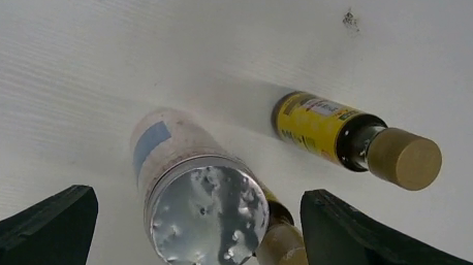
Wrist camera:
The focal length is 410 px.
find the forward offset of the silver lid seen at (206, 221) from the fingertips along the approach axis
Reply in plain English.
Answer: Along the gripper's pointing direction, the silver lid seen at (206, 221) lies ahead of the fingertips by 0.9 cm.
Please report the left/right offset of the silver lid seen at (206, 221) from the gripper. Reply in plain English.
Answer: Measured left/right from the fingertips, the silver lid seen at (206, 221) sits 0.3 cm to the right.
